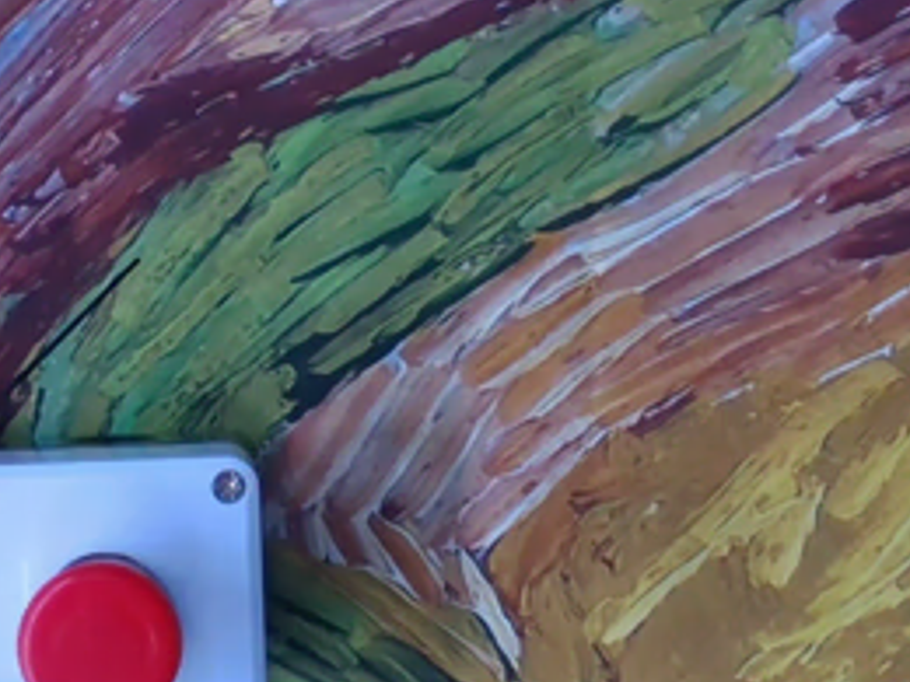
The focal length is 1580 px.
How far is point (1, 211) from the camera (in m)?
0.423
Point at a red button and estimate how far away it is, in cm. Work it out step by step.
Pixel: (103, 638)
Edge pixels: (19, 643), (180, 643)
Apparent span = 180 - 19 = 161 px
Actual span ≈ 3.3 cm
Depth = focal length * actual span / apparent span = 1580 * 3.3 / 161 = 32.4 cm
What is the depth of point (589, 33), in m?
0.428
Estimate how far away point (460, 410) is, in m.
0.427
